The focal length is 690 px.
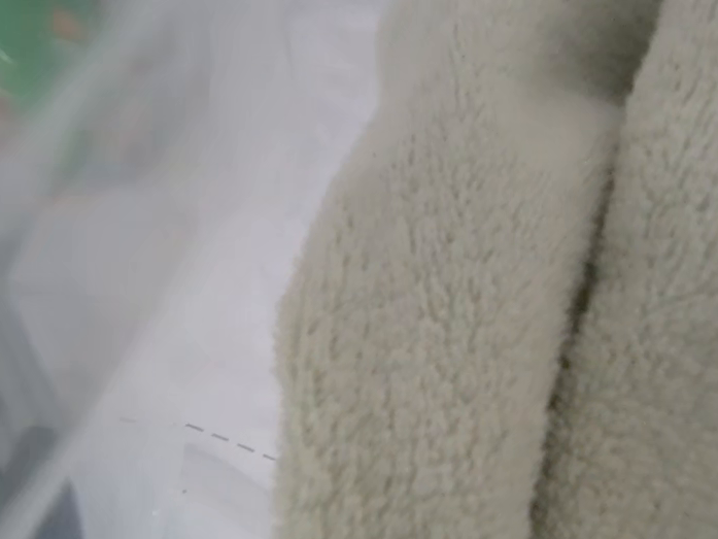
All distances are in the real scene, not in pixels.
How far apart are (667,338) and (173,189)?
1.279 ft

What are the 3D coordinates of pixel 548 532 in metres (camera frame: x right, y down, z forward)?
(0.023, 0.030, 0.081)

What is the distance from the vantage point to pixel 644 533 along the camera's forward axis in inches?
2.97

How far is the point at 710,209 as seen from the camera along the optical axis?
7.6cm

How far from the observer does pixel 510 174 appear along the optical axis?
81 mm

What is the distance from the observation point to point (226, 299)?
15.17 inches

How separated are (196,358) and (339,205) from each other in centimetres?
31.8

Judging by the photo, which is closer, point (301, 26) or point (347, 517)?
point (347, 517)

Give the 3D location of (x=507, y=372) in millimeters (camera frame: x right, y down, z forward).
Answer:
(17, 11, 77)

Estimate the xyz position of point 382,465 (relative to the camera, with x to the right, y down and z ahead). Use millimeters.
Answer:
(3, 21, 78)

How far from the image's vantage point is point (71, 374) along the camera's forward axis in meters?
0.477

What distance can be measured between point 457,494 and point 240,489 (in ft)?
0.968

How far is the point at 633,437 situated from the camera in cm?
7.7

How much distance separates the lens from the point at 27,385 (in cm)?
51.0

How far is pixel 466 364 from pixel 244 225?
1.044ft

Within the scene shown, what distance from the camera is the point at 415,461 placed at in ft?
0.252

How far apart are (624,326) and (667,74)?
30 millimetres

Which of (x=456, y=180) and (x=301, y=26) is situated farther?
(x=301, y=26)

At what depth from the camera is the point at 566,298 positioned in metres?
0.081

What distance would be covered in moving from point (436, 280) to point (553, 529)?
0.032 meters
